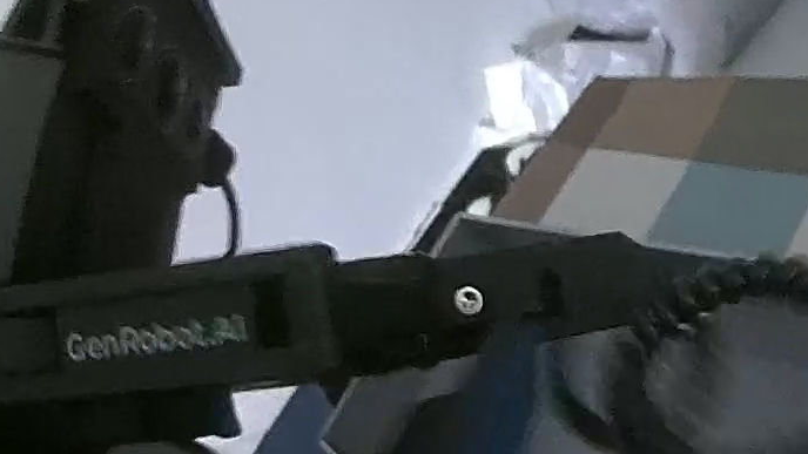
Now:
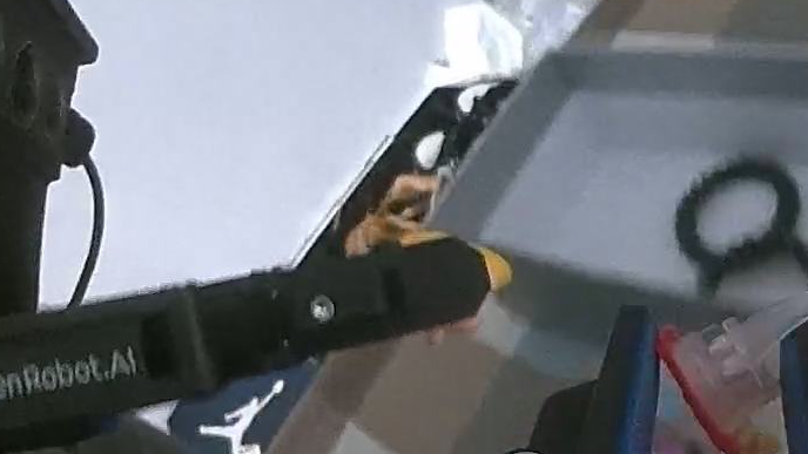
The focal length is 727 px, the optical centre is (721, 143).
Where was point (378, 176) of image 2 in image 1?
[433, 238]
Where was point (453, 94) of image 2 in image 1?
[502, 154]
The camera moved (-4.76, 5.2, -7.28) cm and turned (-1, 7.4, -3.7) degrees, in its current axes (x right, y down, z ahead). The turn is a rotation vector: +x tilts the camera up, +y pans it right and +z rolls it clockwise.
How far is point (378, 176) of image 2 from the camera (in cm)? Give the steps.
Match in image 1: (433, 238)
Lens distortion: too large to triangulate
Depth by eye ≈ 102.7 cm
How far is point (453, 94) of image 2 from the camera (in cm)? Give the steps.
Match in image 1: (502, 154)
Lens distortion: too large to triangulate
Depth by eye ≈ 111.4 cm
